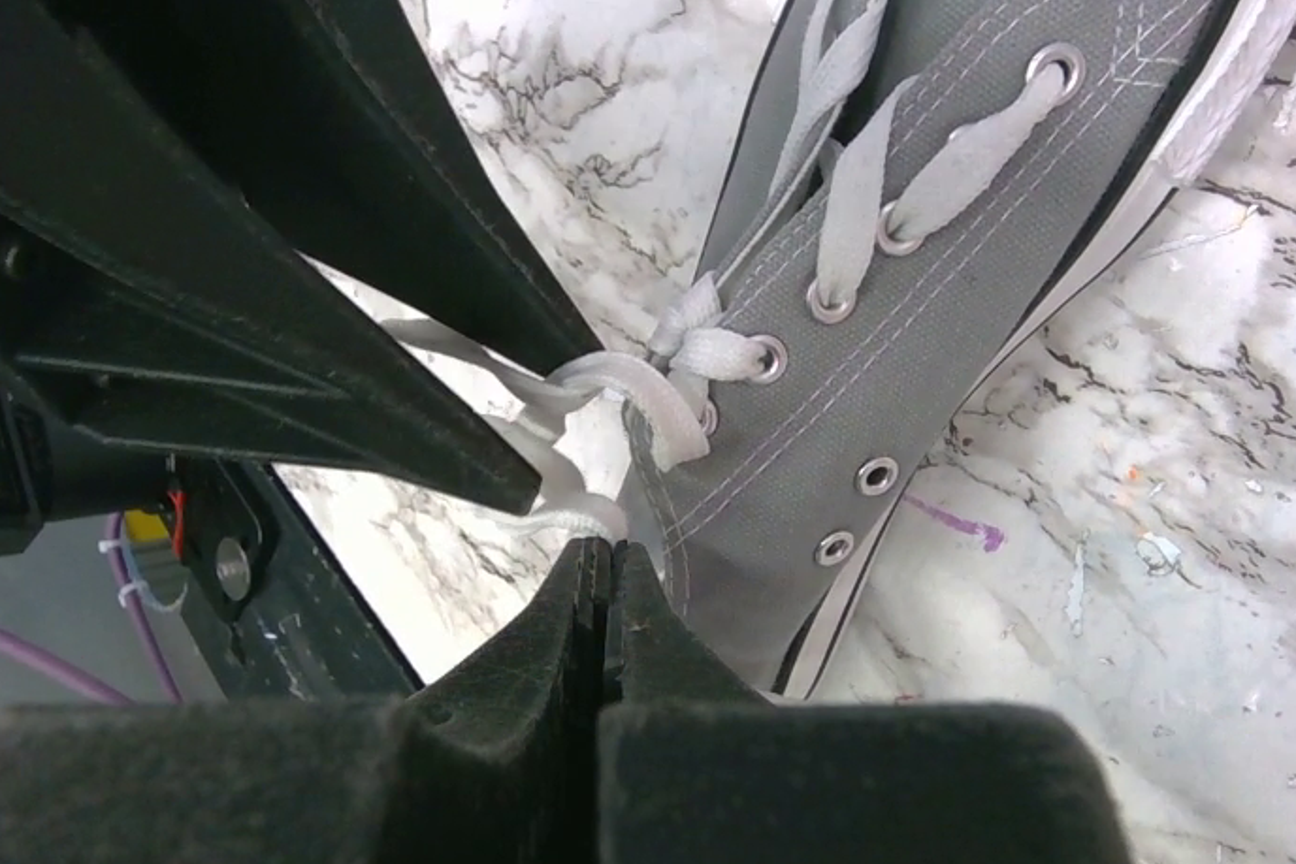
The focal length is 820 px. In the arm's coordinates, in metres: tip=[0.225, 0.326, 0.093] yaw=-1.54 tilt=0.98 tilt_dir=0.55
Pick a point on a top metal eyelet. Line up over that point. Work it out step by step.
Top metal eyelet: at (1057, 53)
Going straight down, the gripper lands at: (809, 506)
Offset right in the picture ≈ 0.067 m
Offset up in the picture ≈ 0.082 m
Picture right, in the arm's axes = (cos(yaw), sin(yaw)) = (cos(-1.54), sin(-1.54)) = (0.031, -1.000)
Picture up, in the arm's axes = (-sin(yaw), cos(yaw)) = (1.000, 0.031)
Move = offset right · picture right + offset up · picture up = 0.067 · (0.031, -1.000) + 0.082 · (1.000, 0.031) = (0.084, -0.064) m
Goal = tip + move = (0.225, 0.326) + (0.084, -0.064) = (0.309, 0.262) m
Distance to move = √(0.084² + (-0.064)²) = 0.106 m
Lined up before the move (within 0.02 m)? 0.106 ≥ 0.02, so no
